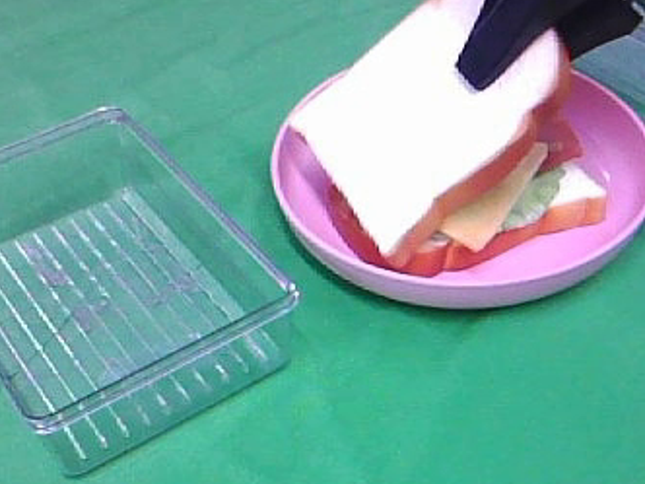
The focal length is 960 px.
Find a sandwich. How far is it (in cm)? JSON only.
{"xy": [447, 172], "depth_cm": 46.5}
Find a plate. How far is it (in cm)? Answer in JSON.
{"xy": [543, 265], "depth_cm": 50.2}
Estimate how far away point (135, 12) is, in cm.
69.8
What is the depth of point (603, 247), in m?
0.478
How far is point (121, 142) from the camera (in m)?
0.542
